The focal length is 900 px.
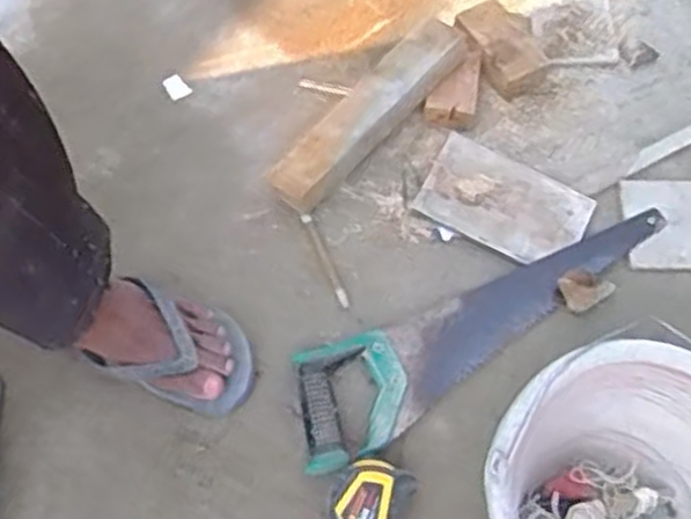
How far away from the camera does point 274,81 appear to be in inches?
40.64

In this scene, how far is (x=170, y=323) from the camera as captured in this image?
2.829 feet

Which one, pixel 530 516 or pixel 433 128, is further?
pixel 433 128

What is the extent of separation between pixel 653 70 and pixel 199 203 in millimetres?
543

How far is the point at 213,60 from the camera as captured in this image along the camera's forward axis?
1.042 m

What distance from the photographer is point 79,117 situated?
100.2cm

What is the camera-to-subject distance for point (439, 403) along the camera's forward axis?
0.899 meters

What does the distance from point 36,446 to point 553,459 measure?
489mm

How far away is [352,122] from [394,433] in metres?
0.330

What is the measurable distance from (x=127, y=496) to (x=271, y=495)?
0.134 metres

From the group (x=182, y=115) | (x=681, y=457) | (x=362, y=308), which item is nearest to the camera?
(x=681, y=457)

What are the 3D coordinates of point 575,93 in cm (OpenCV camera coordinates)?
(26.2, -18.9, 104.0)

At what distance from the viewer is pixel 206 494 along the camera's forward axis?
0.845 meters

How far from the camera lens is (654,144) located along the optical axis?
1.018 meters

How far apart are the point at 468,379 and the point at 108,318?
35.8 cm

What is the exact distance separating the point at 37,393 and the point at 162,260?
0.181 m

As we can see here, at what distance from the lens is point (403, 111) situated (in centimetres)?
96.6

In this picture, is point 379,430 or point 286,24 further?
point 286,24

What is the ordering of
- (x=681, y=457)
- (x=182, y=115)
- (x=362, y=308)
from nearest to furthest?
1. (x=681, y=457)
2. (x=362, y=308)
3. (x=182, y=115)

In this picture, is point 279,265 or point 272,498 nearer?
point 272,498

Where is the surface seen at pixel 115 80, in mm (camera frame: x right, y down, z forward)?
(-262, -204, 1022)

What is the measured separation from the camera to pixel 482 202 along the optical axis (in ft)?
3.164

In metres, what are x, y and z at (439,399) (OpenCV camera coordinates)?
(0.093, 0.138, 0.900)
